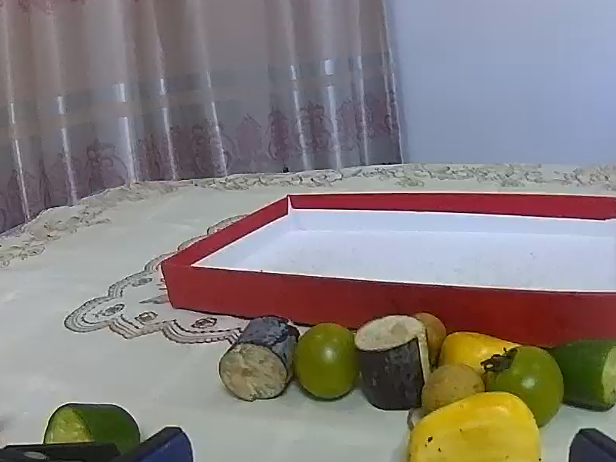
1. If the wrist camera rolled 180 degrees about its lens axis, on which side of the green tomato at <525, 381> would the round green fruit at <326, 362> appear, right or left?
right
2. In a horizontally flipped copy of this image, which side of the round green fruit at <326, 362> would the green tomato at <525, 381> be on, right or left?
left
